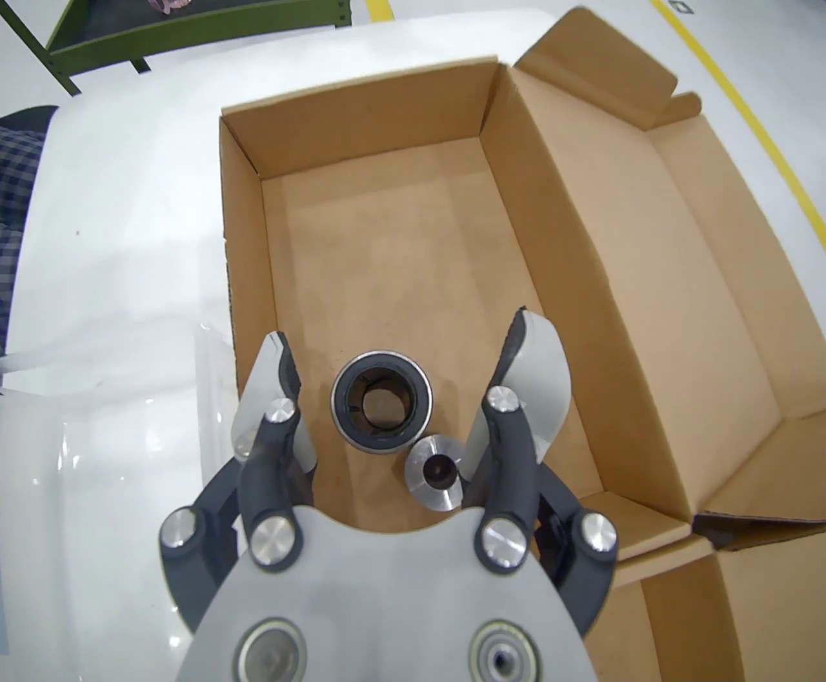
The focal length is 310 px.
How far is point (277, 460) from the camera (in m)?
0.074
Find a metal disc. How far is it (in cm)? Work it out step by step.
Pixel: (440, 498)
Endpoints: (432, 509), (434, 434)
Apparent size = sqrt((434 - 432)^2 + (509 - 434)^2) = 75 px
True size: about 3.7 cm
Distance from the camera = focal length * true size / apparent size = 310 * 3.7 / 75 = 15.3 cm
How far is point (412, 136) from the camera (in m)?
0.258
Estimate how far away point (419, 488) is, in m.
0.157
